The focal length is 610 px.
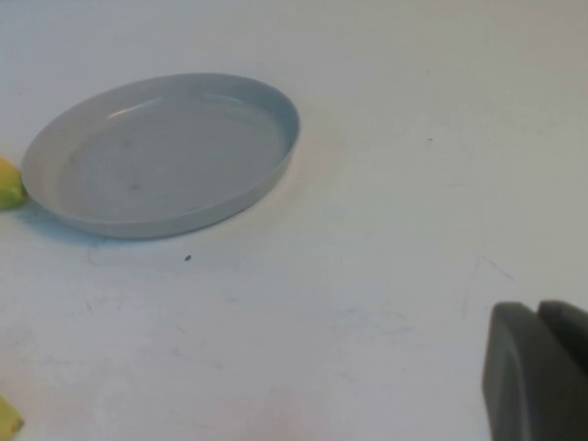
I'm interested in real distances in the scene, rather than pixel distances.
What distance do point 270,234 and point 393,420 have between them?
5.52 inches

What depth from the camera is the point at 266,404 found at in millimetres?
272

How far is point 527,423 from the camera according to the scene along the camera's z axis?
7.4 centimetres

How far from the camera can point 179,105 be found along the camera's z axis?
1.600ft

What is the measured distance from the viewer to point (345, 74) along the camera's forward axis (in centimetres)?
51.3

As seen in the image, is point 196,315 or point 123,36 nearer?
point 196,315

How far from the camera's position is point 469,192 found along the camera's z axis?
37.5cm

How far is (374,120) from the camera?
1.477ft

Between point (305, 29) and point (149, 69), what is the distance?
15.2cm

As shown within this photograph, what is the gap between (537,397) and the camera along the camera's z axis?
0.081m

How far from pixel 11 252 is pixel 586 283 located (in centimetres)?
32.4

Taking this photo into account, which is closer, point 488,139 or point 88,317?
point 88,317

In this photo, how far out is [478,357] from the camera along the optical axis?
0.919 feet

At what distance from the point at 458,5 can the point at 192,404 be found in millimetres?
480

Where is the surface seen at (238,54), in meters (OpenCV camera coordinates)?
(-0.050, -0.150, 0.562)

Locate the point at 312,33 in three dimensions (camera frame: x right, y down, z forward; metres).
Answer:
(0.018, -0.175, 0.581)

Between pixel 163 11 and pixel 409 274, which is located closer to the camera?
pixel 409 274

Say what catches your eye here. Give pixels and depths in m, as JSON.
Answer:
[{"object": "grey plate", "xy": [163, 152], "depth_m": 0.440}]
